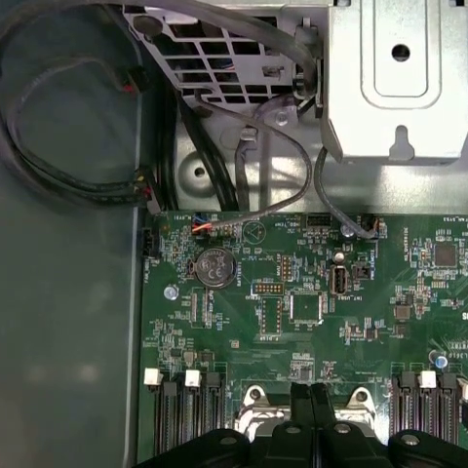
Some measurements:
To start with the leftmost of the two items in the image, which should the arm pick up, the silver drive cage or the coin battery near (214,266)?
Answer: the coin battery
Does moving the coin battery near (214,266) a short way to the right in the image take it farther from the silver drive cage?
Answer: no
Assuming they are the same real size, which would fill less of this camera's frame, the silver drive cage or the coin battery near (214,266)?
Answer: the coin battery
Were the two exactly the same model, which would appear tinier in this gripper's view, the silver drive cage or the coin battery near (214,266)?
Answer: the coin battery
